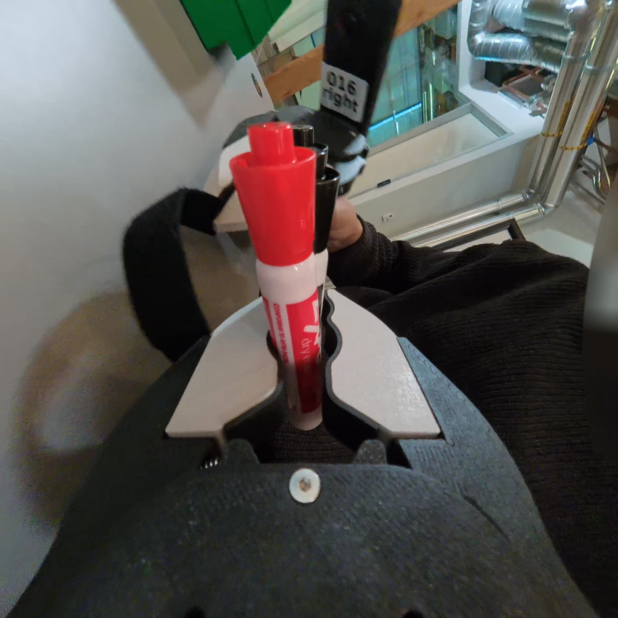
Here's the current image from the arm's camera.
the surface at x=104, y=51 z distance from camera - 14.6 cm
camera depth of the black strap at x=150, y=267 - 9.5 cm
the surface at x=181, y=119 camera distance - 20.1 cm
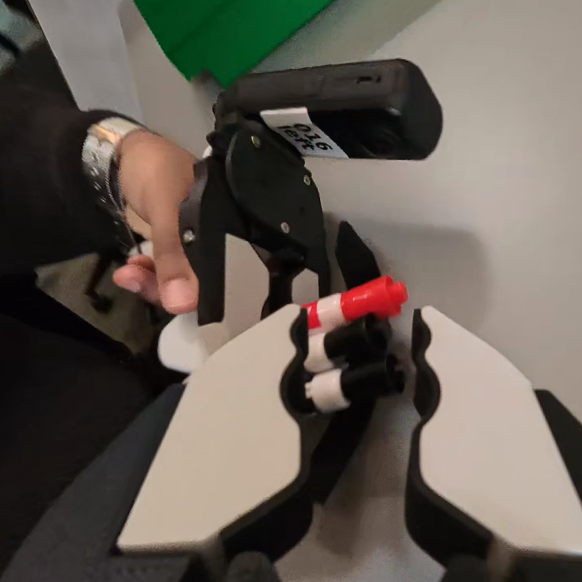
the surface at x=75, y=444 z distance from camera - 28.3 cm
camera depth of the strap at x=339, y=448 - 20.0 cm
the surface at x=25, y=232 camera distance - 33.6 cm
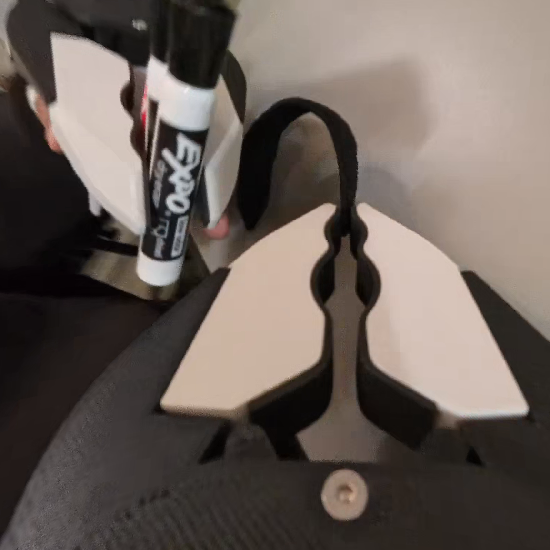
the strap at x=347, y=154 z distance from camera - 13.6 cm
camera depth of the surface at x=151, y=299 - 34.5 cm
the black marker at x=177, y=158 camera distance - 13.6 cm
